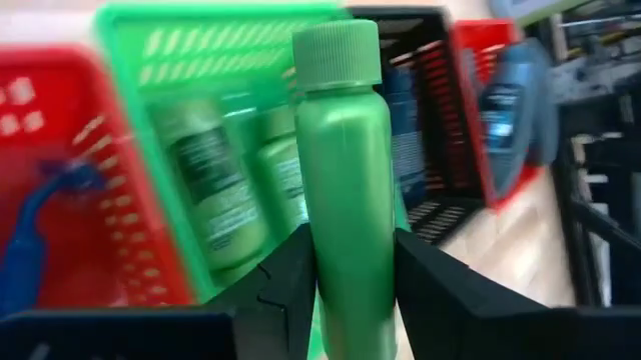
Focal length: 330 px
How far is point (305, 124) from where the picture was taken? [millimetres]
82 millimetres.
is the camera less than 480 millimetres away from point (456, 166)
Yes.
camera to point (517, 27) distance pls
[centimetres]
44.9 centimetres.
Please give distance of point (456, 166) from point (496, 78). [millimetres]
111 millimetres.
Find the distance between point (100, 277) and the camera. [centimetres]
14.7 centimetres.
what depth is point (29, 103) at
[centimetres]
11.6 centimetres.
